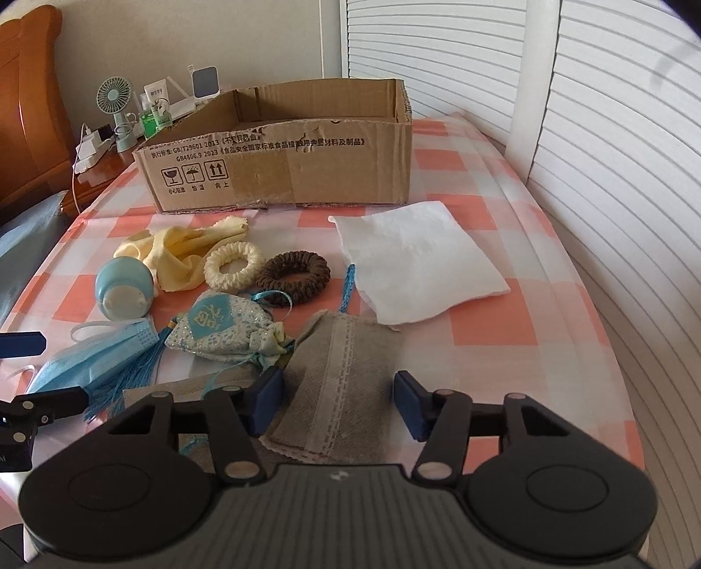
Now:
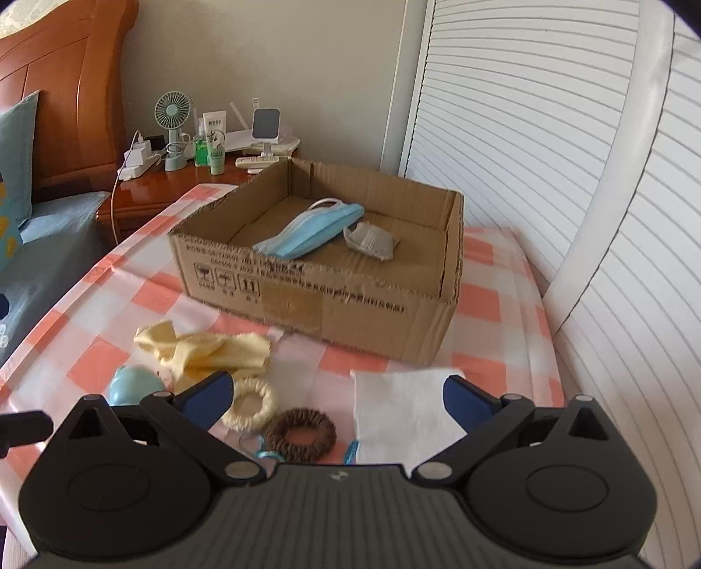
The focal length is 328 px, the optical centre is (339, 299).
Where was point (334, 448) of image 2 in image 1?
[331, 281]
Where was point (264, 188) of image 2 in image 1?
[216, 116]
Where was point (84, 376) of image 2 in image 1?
[70, 311]
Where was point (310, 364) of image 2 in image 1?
[290, 226]
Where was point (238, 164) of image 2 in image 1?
hidden
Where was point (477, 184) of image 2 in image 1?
[418, 86]
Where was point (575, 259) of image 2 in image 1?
[522, 109]
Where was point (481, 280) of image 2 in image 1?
[439, 145]
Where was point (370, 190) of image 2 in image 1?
[315, 96]
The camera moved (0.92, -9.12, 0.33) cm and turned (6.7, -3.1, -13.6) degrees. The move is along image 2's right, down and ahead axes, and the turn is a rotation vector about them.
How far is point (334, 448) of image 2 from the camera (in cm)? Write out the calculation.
Same point in image 1: (331, 281)
Lens distortion: too large to triangulate
Depth by eye ≈ 21.6 cm
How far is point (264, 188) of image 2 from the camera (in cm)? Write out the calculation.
Same point in image 1: (216, 116)
Lens distortion: too large to triangulate
Depth by eye ≈ 40.8 cm
